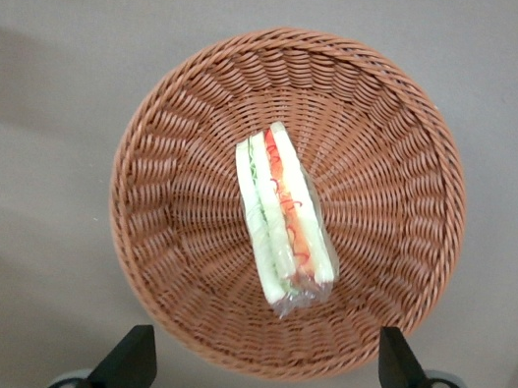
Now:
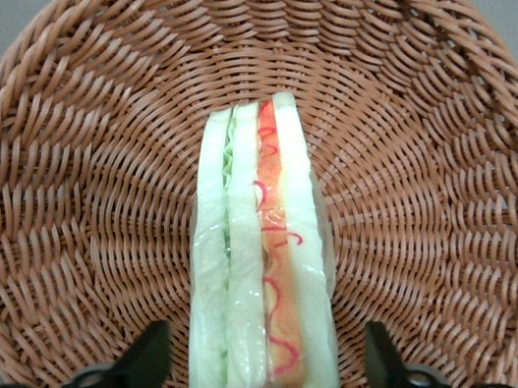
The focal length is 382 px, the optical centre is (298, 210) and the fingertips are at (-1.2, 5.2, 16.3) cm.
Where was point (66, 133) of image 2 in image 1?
[156, 176]
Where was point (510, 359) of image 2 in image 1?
[447, 250]
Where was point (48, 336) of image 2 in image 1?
[174, 297]
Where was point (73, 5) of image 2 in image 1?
[151, 106]
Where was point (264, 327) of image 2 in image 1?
[290, 248]
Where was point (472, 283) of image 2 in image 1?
[422, 211]
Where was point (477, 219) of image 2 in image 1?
[414, 170]
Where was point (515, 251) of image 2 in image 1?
[438, 185]
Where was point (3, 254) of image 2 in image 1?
[140, 253]
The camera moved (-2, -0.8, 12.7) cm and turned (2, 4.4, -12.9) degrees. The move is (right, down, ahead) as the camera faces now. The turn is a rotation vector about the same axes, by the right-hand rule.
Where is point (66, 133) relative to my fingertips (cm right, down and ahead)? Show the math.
In image 1: (156, 176)
Lens distortion: small
Corrected for the turn = (156, 176) rotated by (-2, -4.4, 12.9) degrees = (133, 153)
Disparity in x = 133 - 66 = 67 px
Pixels from centre = 133 - 298 = -165 px
Depth = (focal length * move right - pixels from centre * move ahead) / disparity = (382 * (-2) - (-165) * 12.7) / 67 = (-764 - (-2095.5)) / 67 = 1331.5 / 67 = 19.9 cm
Right of the camera: about -12.2 cm
Down from the camera: about -4.1 cm
From the fingertips = (right, down, depth) - fingertips = (-12.2, -4.1, 19.9) - (-1.2, 5.2, 16.3) = (-11.0, -9.3, 3.6) cm
Between the fingers? no
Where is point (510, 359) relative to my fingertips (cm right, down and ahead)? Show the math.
In image 1: (447, 250)
Lens distortion: small
Corrected for the turn = (447, 250) rotated by (-2, -4.4, 12.9) degrees = (401, 291)
Disparity in x = 401 - 510 = -109 px
Pixels from centre = 401 - 298 = 103 px
Depth = (focal length * move right - pixels from centre * move ahead) / disparity = (382 * (-2) - 103 * 12.7) / (-109) = (-764 - 1308.1) / (-109) = -2072.1 / (-109) = 19.0 cm
Right of the camera = (x - centre x) * depth / focal length = (510 - 298) * 19.0 / 382 = 10.5 cm
Down from the camera = (y - centre y) * depth / focal length = (359 - 210) * 19.0 / 382 = 7.4 cm
From the fingertips = (right, down, depth) - fingertips = (10.5, 7.4, 19.0) - (-1.2, 5.2, 16.3) = (11.7, 2.2, 2.7) cm
Between the fingers? no
